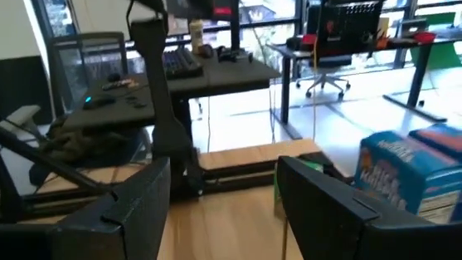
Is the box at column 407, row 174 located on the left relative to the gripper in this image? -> No.
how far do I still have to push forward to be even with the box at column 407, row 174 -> Roughly 0.102 m.
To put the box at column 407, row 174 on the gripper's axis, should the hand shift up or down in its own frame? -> Down.
